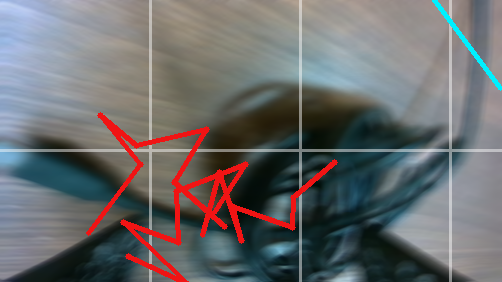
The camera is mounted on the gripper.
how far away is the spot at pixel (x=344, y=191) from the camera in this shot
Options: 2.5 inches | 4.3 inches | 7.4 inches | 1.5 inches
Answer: 4.3 inches
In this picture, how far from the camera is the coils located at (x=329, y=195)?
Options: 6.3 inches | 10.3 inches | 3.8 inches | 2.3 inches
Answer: 3.8 inches
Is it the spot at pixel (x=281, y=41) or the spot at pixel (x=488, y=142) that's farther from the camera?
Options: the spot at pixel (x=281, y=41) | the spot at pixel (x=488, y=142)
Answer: the spot at pixel (x=488, y=142)
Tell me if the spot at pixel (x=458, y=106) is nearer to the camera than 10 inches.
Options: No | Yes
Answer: Yes
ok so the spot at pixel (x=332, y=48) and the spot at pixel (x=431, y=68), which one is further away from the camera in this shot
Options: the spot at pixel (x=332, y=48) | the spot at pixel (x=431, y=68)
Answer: the spot at pixel (x=431, y=68)
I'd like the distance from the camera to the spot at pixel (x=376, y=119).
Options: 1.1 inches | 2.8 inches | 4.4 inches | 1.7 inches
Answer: 4.4 inches
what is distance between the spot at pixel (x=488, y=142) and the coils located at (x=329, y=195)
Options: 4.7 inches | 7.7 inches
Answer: 7.7 inches
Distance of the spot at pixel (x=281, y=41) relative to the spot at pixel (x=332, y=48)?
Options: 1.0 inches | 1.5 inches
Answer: 1.0 inches
